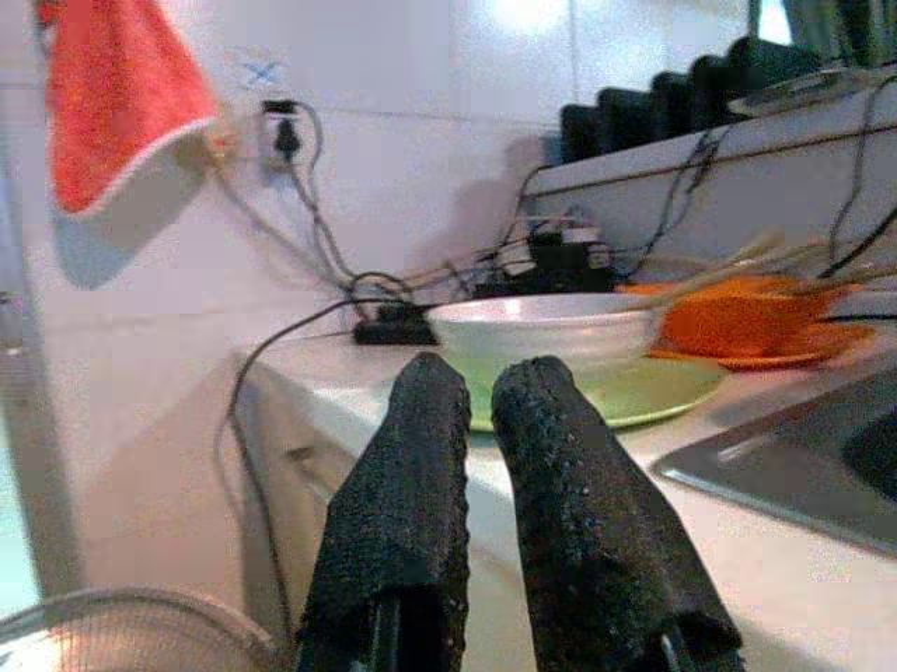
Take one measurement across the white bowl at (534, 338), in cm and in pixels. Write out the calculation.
Physical size ≈ 13.3 cm
Edges: (442, 344), (659, 331)
Apparent size = √((659 - 442)² + (344 - 331)²) = 217 px
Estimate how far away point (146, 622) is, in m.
0.675
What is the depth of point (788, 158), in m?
0.612
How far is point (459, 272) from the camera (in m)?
0.937
